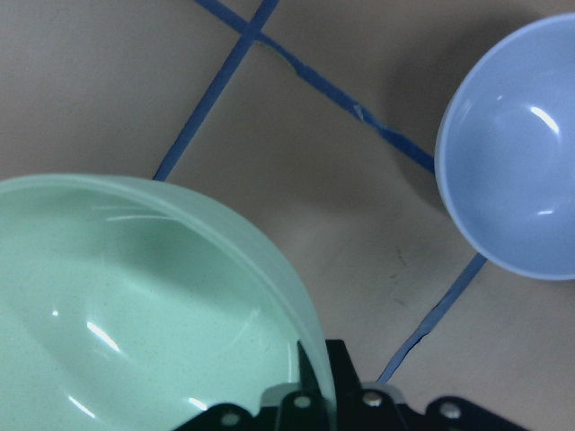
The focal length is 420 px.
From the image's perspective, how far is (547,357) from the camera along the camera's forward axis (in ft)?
1.127

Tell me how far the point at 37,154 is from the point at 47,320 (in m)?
0.187

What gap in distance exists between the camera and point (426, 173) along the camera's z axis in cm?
31.6

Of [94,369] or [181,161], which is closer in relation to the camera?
[94,369]

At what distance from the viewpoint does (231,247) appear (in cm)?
15.1

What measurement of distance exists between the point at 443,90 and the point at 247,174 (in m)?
0.156

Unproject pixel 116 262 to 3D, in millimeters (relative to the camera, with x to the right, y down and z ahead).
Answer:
(-80, 22, 187)

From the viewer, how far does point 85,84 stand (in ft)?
1.008

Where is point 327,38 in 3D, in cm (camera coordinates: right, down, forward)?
(2.3, -12.6, 30.0)

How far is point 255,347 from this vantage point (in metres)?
0.185

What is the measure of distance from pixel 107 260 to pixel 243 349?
0.072 m

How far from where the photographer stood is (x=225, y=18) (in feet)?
0.971

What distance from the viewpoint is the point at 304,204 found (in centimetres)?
32.1

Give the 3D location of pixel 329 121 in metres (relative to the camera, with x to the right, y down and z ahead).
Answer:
(0.025, -0.068, 0.309)

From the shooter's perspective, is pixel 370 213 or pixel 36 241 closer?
pixel 36 241

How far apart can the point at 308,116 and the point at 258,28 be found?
0.233 feet

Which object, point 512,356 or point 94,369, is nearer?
point 94,369

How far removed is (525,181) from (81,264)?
0.297 meters

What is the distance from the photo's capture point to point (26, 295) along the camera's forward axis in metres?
0.179

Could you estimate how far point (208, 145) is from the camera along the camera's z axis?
314 mm

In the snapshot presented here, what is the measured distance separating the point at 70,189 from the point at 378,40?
22.9 centimetres

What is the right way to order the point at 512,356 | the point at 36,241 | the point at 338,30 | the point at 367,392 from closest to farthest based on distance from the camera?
the point at 367,392
the point at 36,241
the point at 338,30
the point at 512,356

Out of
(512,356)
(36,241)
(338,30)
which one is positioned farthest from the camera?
(512,356)
